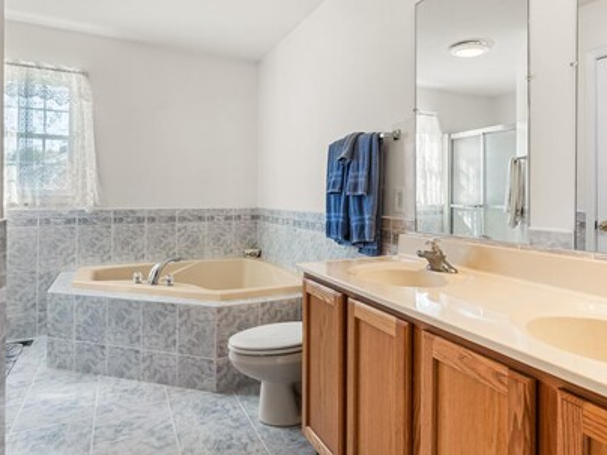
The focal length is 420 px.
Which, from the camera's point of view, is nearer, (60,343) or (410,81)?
(410,81)

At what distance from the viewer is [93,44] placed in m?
3.58

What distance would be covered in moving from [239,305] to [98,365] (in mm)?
1042

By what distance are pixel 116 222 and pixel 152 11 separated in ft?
5.66

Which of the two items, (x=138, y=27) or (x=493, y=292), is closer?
(x=493, y=292)

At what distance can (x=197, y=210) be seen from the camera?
4.01 metres

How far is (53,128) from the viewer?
3456 mm

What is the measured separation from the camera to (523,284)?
133 centimetres

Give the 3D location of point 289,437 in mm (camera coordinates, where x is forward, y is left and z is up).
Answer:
(2102, 56, -994)

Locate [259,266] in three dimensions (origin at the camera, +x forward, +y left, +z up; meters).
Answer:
(3.85, 0.38, -0.33)

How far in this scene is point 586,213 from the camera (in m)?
1.21

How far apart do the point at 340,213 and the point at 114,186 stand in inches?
88.9

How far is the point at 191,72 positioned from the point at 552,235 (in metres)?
3.49

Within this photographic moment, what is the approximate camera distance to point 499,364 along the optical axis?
86cm

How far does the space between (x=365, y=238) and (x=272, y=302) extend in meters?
0.83

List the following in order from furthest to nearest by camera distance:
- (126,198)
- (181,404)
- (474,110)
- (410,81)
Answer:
(126,198) > (181,404) > (410,81) > (474,110)

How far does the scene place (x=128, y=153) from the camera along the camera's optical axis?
12.3ft

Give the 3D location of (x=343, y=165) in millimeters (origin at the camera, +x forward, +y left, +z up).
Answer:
(2374, -235, 356)

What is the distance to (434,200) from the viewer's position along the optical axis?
187 centimetres

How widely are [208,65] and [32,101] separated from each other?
1421 mm

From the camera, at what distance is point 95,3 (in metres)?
2.98

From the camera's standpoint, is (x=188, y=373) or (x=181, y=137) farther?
(x=181, y=137)

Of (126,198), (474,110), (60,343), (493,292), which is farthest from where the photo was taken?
(126,198)
